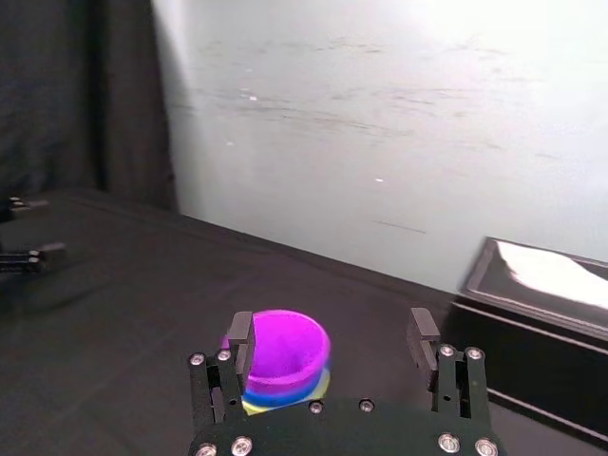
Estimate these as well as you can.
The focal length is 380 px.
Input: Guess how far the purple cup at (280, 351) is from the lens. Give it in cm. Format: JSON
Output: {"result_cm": 26.3}
